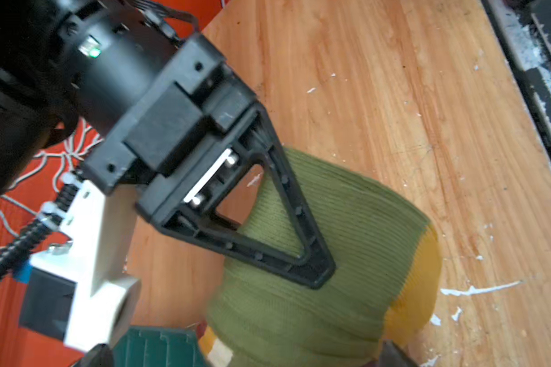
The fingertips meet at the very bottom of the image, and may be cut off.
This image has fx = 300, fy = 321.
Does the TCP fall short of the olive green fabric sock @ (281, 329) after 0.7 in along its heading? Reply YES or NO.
YES.
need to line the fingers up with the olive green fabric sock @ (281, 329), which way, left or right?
Right.
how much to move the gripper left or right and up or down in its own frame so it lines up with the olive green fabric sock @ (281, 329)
0.7 in right, then 1.0 in down.
